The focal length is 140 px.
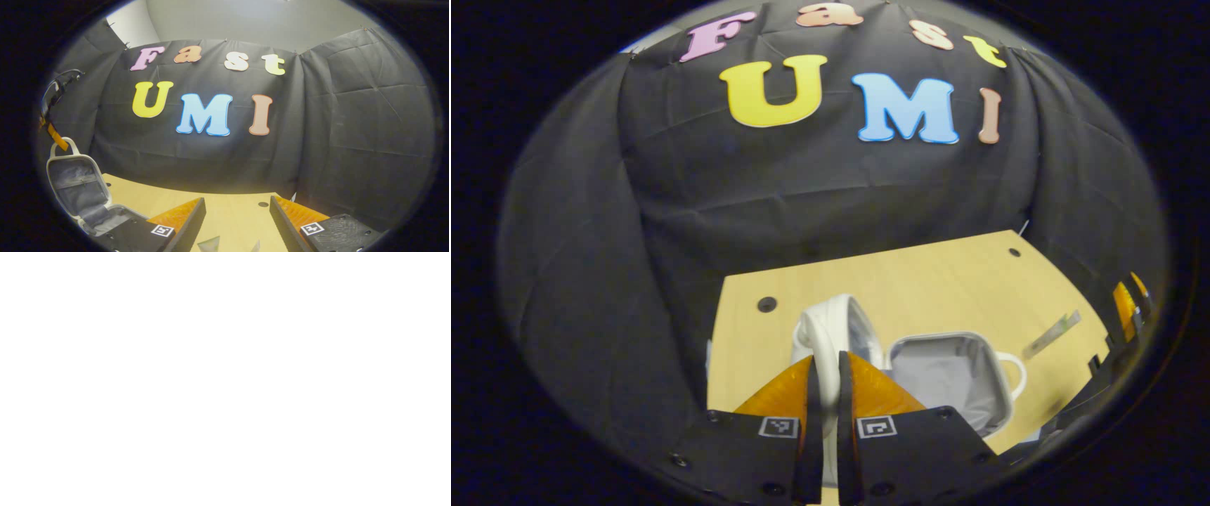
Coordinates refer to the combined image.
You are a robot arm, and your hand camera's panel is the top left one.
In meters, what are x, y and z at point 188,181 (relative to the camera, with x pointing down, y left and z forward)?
(0.401, 0.238, 0.767)

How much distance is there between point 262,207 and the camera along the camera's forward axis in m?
0.52

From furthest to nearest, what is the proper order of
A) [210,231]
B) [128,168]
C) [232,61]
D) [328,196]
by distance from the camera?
[232,61]
[128,168]
[328,196]
[210,231]

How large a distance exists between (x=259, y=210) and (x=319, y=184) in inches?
16.88

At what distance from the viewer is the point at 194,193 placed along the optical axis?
0.63 m

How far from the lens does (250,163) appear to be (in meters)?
0.81

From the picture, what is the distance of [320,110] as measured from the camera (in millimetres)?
722

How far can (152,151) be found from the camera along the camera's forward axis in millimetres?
782

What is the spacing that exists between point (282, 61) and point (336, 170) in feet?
3.45

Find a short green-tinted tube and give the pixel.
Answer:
(210,247)

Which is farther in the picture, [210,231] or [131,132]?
[131,132]

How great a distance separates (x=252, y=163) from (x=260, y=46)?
3.793 feet

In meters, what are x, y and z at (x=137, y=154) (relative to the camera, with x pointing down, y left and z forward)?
(0.204, 0.622, 0.770)

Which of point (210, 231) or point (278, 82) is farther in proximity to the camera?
point (278, 82)

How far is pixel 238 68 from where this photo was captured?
36.76 inches

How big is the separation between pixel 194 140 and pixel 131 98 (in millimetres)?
662

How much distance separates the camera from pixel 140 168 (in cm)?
75.5

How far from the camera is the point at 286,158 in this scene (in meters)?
0.80

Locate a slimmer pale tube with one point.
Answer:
(254, 250)
